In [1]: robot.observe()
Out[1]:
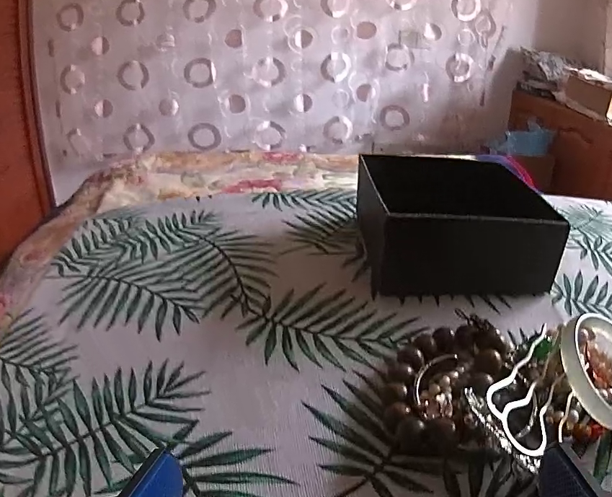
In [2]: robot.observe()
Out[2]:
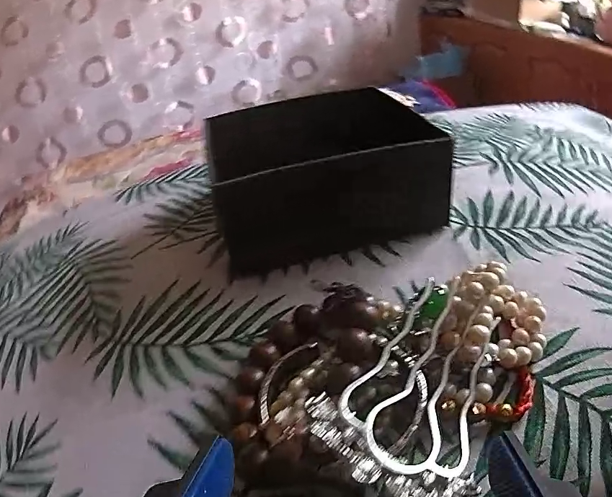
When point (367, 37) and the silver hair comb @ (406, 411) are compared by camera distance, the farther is point (367, 37).
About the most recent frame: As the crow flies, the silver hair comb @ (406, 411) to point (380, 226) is 12 cm.
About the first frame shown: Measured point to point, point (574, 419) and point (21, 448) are 28 cm apart.
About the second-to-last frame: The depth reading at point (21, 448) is 17 cm.
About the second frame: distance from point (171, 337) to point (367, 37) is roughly 218 cm
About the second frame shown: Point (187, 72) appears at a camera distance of 192 cm.
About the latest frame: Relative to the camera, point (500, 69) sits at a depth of 166 cm.
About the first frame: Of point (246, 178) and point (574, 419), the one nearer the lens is point (574, 419).
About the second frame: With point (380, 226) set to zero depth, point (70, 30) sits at 138 cm.
